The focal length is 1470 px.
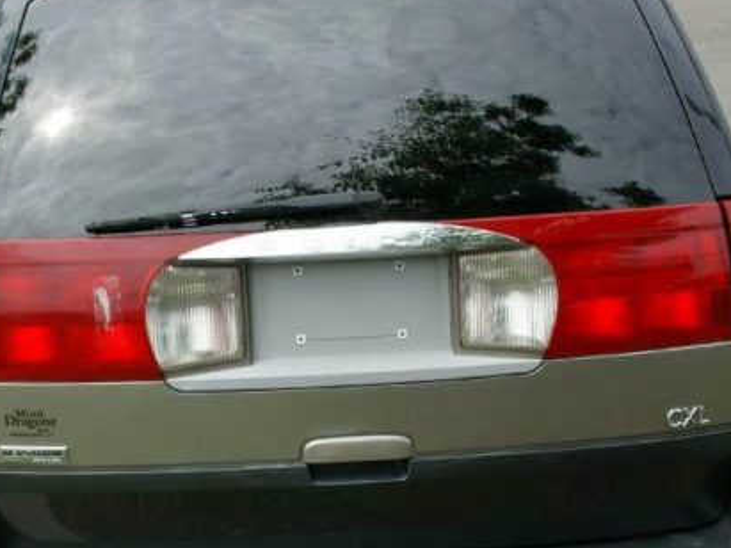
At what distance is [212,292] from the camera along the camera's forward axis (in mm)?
2803

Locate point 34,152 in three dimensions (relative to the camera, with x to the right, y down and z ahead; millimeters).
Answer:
(-657, -242, 2910)

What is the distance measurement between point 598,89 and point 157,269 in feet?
3.18

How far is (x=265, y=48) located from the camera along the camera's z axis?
2.98 m

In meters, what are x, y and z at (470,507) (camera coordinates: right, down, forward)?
(0.21, 0.46, 2.92)

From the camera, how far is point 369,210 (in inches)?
111

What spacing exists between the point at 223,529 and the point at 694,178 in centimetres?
117

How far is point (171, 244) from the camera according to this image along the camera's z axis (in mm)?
2792

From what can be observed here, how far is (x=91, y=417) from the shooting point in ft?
9.28

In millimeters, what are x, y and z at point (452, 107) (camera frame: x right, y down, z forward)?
(173, -331, 2962)

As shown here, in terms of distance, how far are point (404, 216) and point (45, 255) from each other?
70 centimetres

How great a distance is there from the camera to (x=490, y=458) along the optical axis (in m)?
2.89

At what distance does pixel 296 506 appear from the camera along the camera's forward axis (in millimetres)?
2876

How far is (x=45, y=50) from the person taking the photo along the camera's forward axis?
9.89 feet

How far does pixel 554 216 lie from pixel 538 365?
0.29m

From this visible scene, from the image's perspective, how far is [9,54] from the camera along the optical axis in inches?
119

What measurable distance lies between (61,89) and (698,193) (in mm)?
1295

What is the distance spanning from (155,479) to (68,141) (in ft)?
2.26
